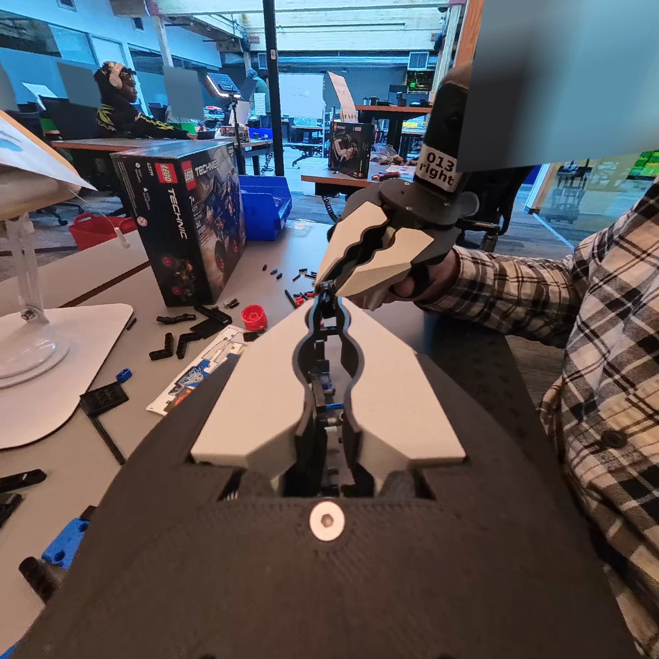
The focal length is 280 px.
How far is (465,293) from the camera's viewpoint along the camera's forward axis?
31.1 cm

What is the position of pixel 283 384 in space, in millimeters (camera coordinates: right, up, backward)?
(-14, -17, -83)

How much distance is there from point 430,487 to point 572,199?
4852 millimetres

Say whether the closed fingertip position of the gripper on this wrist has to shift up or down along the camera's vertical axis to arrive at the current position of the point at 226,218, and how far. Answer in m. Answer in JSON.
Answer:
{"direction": "up", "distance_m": 0.172}

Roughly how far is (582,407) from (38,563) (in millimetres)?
392

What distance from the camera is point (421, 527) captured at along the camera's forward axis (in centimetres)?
4.8

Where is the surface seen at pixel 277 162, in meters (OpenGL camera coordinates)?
(-0.283, 0.903, -1.495)

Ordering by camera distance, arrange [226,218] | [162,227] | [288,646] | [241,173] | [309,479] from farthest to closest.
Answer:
1. [241,173]
2. [226,218]
3. [162,227]
4. [309,479]
5. [288,646]

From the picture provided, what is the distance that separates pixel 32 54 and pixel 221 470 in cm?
724.5

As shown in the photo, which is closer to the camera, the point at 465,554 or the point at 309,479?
the point at 465,554

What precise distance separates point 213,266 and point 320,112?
228.13 inches

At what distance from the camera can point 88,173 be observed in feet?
7.817

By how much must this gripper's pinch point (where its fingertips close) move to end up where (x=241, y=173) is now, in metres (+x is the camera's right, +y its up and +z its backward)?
(-0.968, 1.693, -2.877)

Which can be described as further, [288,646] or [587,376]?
[587,376]

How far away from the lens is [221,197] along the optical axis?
44.3cm

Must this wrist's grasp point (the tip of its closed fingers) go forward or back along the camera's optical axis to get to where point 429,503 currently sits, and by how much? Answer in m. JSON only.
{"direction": "back", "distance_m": 0.100}

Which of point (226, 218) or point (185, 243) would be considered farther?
point (226, 218)

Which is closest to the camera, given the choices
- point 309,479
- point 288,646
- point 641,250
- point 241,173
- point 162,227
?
point 288,646

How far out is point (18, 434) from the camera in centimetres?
24.0

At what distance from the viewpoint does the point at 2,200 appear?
24.2 cm

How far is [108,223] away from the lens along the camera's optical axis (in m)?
2.075

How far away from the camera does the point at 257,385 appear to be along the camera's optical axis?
0.270 ft

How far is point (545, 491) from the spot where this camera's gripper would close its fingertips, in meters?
0.115

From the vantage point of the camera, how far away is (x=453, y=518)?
0.162ft

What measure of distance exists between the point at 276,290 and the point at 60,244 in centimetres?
307.1

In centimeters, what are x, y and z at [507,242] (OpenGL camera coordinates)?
(179.6, 87.5, -279.0)

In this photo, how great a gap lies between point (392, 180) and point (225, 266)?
31.7 cm
